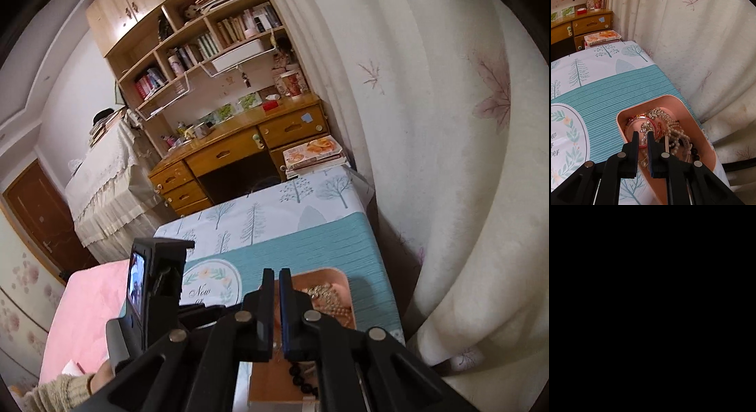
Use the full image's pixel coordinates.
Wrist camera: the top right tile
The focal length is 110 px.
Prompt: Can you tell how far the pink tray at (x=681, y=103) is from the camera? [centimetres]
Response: 20.3 cm

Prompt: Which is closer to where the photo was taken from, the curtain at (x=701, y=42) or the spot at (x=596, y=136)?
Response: The spot at (x=596, y=136)

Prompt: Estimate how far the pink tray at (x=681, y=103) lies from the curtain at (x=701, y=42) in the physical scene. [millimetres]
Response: 207 mm

